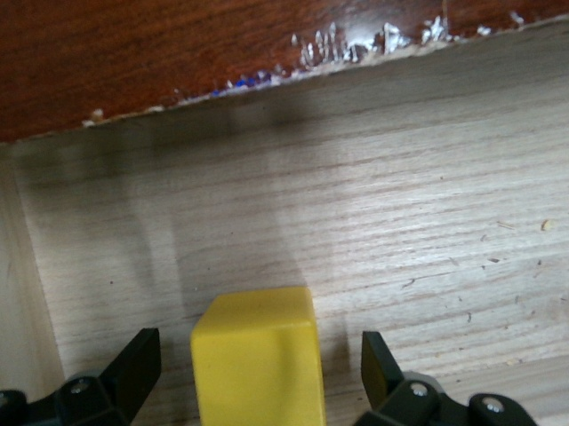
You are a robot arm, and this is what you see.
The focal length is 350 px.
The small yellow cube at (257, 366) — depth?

The camera is 130 mm from the small yellow cube at (257, 366).

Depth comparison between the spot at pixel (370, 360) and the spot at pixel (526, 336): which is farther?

Farther: the spot at pixel (526, 336)

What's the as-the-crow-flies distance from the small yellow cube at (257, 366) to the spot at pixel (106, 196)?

It comes to 115 mm.

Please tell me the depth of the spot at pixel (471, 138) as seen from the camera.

Its depth is about 172 mm.

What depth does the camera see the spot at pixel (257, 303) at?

Depth: 156 mm.

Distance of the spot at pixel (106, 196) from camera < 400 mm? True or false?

true

